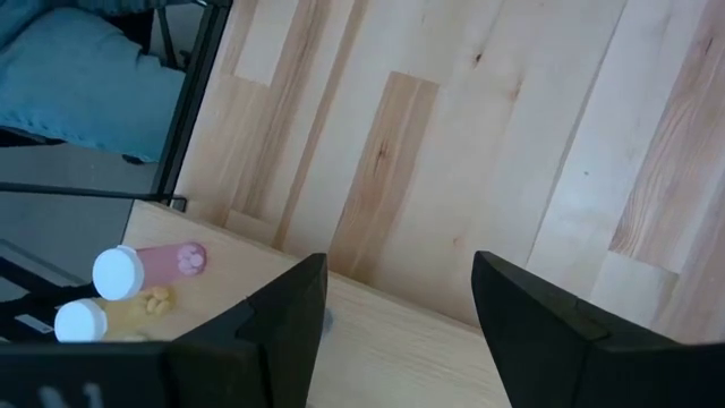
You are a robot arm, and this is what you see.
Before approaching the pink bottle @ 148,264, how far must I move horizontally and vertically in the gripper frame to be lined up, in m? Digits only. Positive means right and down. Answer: (-0.133, 0.046)
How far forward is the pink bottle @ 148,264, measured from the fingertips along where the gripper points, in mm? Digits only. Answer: 83
